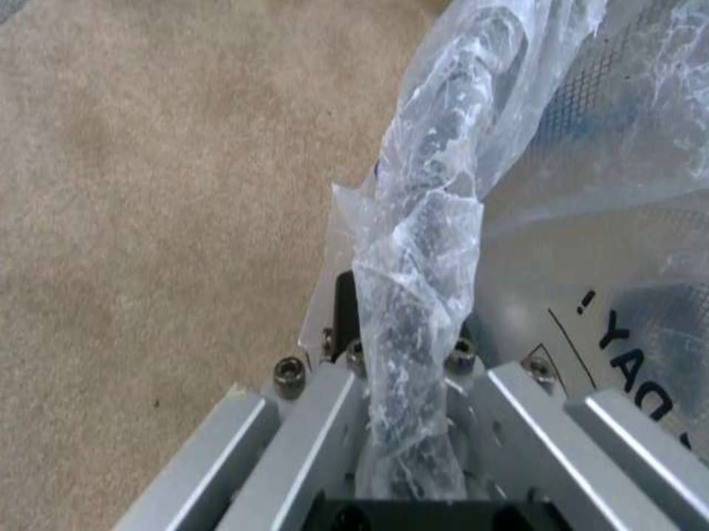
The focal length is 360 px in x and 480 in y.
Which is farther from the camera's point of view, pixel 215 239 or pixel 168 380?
pixel 215 239

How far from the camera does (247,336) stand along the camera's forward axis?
37.3 centimetres

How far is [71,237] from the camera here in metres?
0.37

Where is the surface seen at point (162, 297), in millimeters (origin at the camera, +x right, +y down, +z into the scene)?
(-197, 22, 368)

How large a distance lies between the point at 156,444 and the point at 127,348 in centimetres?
7.6

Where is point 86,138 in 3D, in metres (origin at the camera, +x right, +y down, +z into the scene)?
(-0.309, -0.114, 0.411)

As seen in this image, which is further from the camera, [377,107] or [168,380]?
[377,107]

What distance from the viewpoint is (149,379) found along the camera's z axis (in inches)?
13.34

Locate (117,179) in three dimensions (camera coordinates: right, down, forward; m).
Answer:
(-0.266, -0.076, 0.402)

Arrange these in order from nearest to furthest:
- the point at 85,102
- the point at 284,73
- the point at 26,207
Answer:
the point at 26,207 < the point at 85,102 < the point at 284,73

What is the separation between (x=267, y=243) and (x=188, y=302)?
0.316 feet

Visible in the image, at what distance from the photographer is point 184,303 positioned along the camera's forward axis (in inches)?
14.60

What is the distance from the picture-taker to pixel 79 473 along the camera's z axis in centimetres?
30.2

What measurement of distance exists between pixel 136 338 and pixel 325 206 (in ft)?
0.76

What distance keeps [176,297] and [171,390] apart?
0.07m

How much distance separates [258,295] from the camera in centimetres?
39.1

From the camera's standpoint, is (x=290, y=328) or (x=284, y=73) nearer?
(x=290, y=328)

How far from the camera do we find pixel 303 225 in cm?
43.4

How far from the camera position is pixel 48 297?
0.34 metres

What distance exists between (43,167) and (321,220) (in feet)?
1.00

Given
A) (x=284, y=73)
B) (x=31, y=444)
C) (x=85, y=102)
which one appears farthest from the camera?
(x=284, y=73)

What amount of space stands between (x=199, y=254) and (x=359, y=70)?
320 millimetres

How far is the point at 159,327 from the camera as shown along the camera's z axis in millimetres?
357
